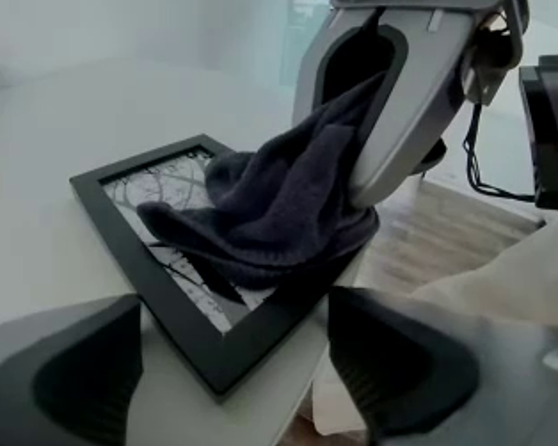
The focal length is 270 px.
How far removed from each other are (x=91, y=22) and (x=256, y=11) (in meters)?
0.689

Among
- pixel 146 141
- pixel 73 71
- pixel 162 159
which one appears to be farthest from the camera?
pixel 73 71

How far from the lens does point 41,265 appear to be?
0.108 meters

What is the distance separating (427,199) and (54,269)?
195.3 centimetres

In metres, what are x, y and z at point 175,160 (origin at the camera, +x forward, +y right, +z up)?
(0.182, -0.076, 0.045)

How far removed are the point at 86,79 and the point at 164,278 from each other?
1.498 feet

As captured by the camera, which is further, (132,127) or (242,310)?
(132,127)

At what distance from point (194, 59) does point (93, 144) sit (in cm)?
66.4

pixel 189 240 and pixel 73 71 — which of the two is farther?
pixel 73 71

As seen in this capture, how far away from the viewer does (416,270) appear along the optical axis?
1265mm

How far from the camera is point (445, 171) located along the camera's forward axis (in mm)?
1871

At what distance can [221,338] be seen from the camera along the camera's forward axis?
0.101 metres

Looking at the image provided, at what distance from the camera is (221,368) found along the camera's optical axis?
0.302 feet

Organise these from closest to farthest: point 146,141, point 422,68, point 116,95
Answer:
point 422,68 → point 146,141 → point 116,95

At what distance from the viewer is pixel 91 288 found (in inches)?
4.30

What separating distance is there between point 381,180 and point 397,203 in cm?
166.2

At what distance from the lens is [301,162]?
4.56 inches

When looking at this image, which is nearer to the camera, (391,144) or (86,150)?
(391,144)

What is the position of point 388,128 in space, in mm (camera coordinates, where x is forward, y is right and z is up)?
(111, 49, 39)

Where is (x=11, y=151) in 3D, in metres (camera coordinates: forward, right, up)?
(0.169, -0.248, 0.056)

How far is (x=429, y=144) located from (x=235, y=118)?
0.699 ft

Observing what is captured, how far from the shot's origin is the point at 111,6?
0.394 meters

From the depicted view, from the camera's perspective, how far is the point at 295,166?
0.117 metres
